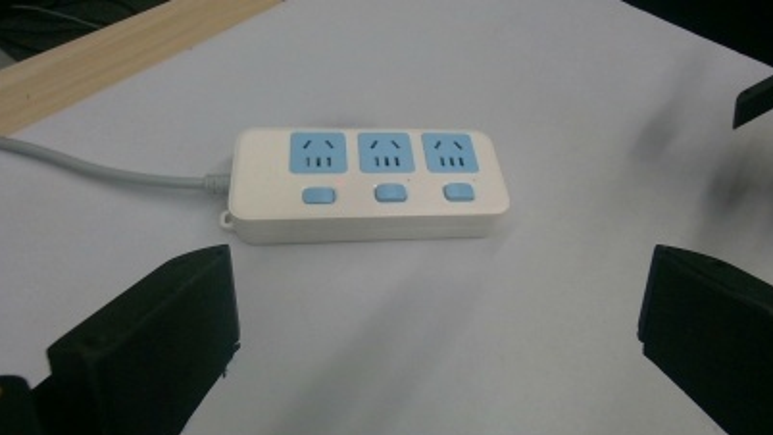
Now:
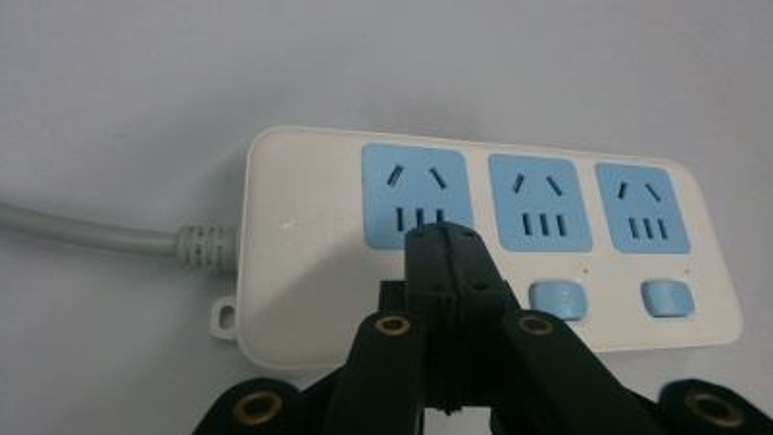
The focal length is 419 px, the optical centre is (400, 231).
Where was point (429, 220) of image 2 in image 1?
[323, 161]
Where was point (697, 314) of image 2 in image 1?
[478, 199]
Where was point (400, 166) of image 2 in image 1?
[310, 140]
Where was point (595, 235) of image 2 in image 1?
[417, 165]
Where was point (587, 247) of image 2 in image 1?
[411, 170]
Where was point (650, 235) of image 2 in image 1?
[453, 164]
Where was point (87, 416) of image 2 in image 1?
[162, 262]
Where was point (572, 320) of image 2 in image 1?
[397, 201]
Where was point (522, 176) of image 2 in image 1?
[376, 141]
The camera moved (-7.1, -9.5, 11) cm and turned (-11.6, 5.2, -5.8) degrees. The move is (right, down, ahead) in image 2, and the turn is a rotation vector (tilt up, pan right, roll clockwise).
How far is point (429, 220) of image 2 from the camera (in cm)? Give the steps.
Same point in image 1: (323, 161)
Lens distortion: small
With the camera's turn undone = (323, 161) rotated by (11.6, -5.2, 5.8) degrees = (290, 57)
Disparity in y = 57 − 220 = -163 px
Pixels from centre = 57 − 231 = -174 px
Depth = (focal length × move down − pixels from centre × move ahead) / disparity = (419 × (-9.5) − (-174) × 11) / (-163) = (-3980.5 − (-1914)) / (-163) = -2066.5 / (-163) = 12.7 cm
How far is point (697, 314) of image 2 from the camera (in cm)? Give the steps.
Same point in image 1: (478, 199)
Lens distortion: small
With the camera's turn undone = (478, 199) rotated by (11.6, -5.2, 5.8) degrees = (448, 119)
Disparity in x = 448 − 697 = -249 px
Pixels from centre = 448 − 400 = 48 px
Depth = (focal length × move right − pixels from centre × move ahead) / disparity = (419 × (-7.1) − 48 × 11) / (-249) = (-2974.9 − 528) / (-249) = -3502.9 / (-249) = 14.1 cm
